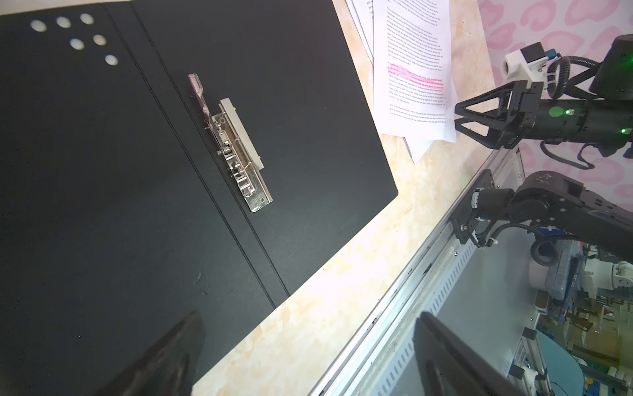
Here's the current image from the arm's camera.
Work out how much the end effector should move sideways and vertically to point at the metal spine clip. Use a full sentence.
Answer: In the wrist camera view, aligning the jaws with the metal spine clip takes a move of 0.071 m to the left and 0.029 m up.
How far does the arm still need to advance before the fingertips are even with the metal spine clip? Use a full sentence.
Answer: The gripper's remaining advance to be level with the metal spine clip is 0.161 m.
